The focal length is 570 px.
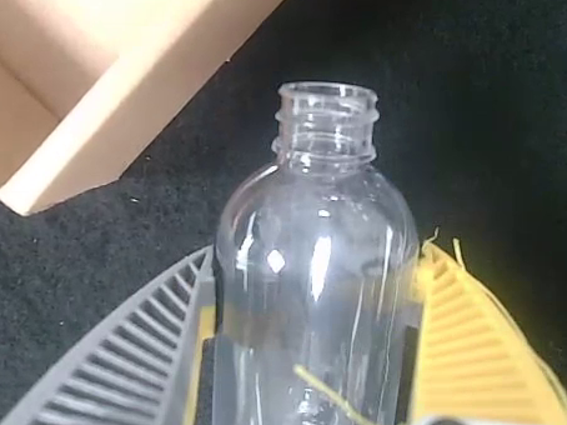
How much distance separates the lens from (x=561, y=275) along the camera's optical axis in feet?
0.542

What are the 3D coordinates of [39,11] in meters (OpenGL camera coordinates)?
(-0.075, 0.061, -0.173)

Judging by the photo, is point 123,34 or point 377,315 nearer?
point 377,315

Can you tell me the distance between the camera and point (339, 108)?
0.368ft

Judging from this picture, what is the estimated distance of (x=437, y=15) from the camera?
15.8 centimetres

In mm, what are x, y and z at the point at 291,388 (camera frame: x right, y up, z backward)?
(2, -35, -117)

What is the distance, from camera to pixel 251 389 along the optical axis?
0.392 feet

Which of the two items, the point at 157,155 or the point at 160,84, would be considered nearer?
the point at 160,84

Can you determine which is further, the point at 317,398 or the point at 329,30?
the point at 329,30

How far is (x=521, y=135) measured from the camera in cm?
16.0

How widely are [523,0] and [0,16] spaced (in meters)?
0.155

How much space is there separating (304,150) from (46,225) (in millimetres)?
108

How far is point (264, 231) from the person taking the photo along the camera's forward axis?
0.379 feet

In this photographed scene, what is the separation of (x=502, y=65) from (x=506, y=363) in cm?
9.6

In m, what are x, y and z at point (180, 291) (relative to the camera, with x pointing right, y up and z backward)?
(-0.020, -0.016, -0.113)

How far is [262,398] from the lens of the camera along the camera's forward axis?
11.9 centimetres

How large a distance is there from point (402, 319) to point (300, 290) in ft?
0.078

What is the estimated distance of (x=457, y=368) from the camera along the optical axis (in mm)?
95

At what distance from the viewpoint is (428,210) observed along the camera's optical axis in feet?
0.549

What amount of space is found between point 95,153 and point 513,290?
0.402 feet

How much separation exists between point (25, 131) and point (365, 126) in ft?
0.317
